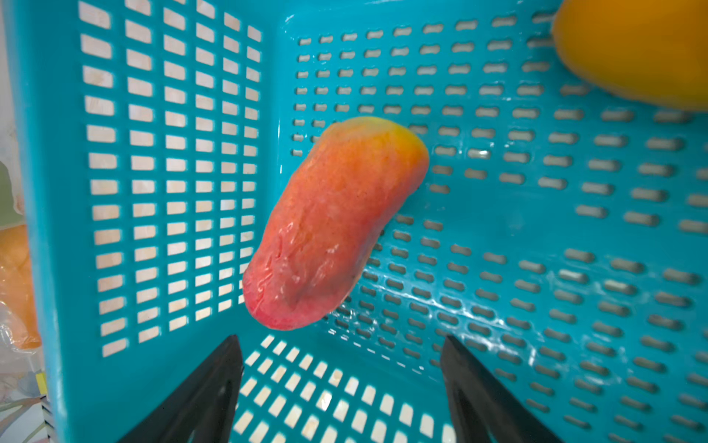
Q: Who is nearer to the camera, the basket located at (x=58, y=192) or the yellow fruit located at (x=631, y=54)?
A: the yellow fruit
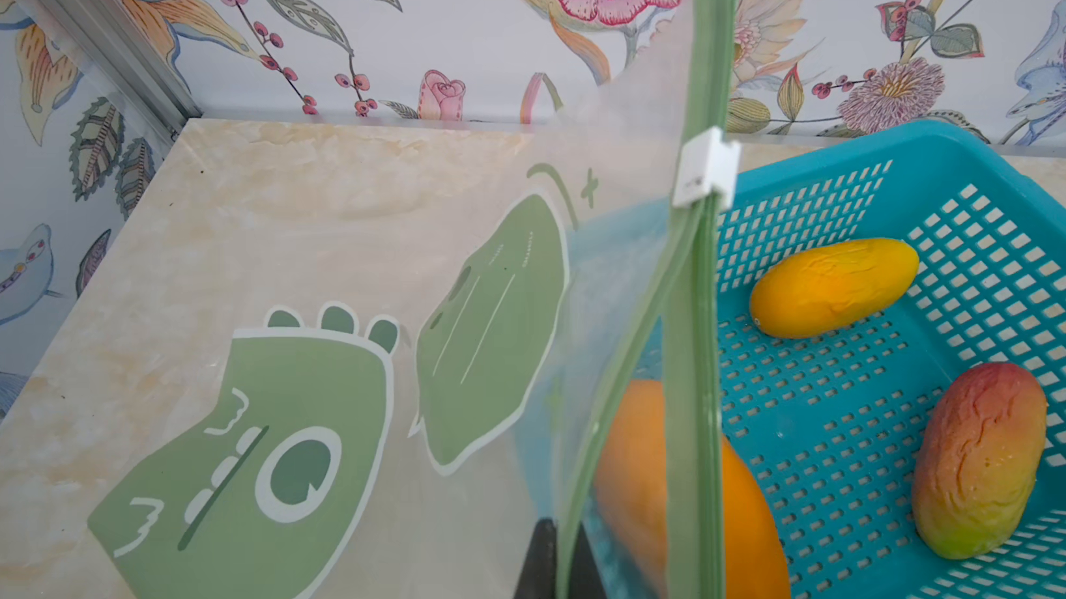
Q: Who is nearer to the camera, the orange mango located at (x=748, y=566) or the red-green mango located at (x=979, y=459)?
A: the orange mango
